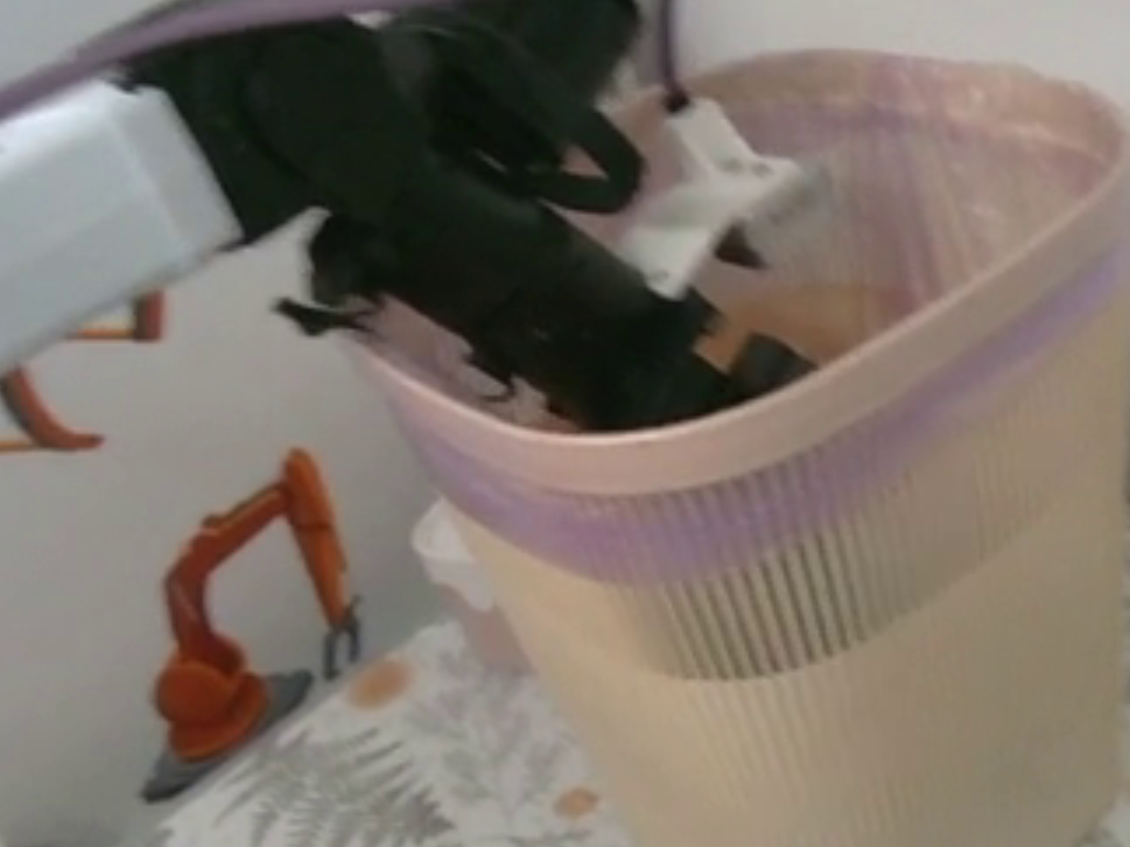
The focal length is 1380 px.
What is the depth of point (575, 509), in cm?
40.4
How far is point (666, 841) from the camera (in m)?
0.569
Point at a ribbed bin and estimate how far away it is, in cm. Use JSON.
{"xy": [813, 614], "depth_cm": 43.1}
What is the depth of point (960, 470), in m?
0.428
